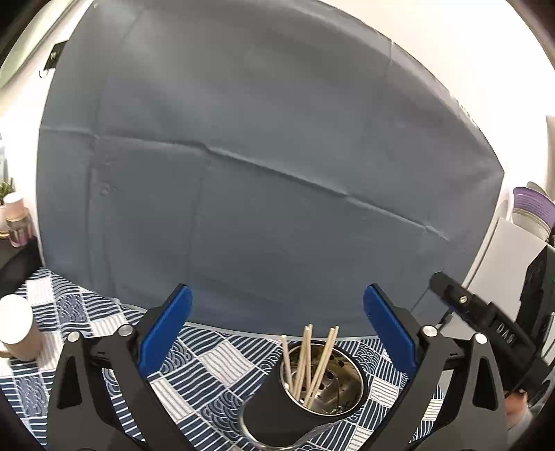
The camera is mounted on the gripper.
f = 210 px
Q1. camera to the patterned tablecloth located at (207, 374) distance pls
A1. 274 mm.

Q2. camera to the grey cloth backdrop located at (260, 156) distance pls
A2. 269 mm.

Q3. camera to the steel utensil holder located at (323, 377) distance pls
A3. 215 mm.

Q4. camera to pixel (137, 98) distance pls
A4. 209 mm.

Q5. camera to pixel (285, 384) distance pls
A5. 157 mm.

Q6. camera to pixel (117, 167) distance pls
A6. 238 mm.

